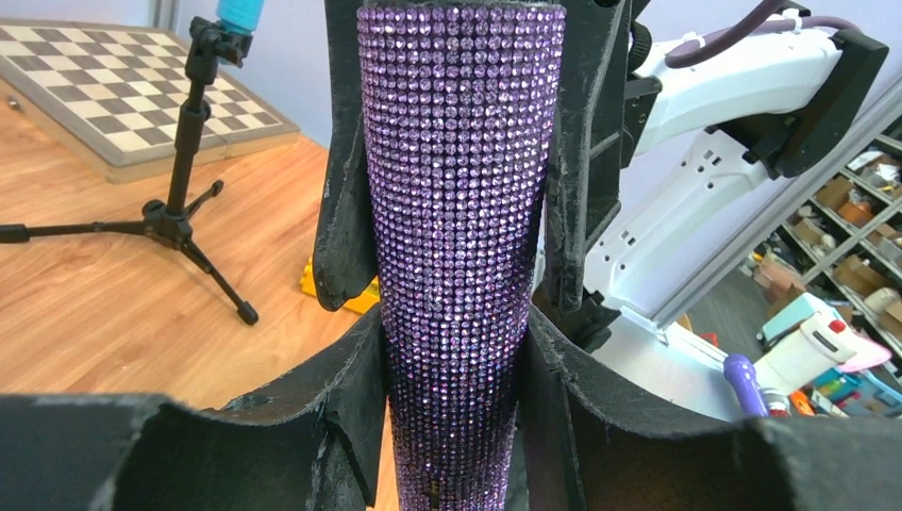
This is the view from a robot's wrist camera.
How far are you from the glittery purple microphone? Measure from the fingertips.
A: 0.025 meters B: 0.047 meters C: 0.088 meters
C
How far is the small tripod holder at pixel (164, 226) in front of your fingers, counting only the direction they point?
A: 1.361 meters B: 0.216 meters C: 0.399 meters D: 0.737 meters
B
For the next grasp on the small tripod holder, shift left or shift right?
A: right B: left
B
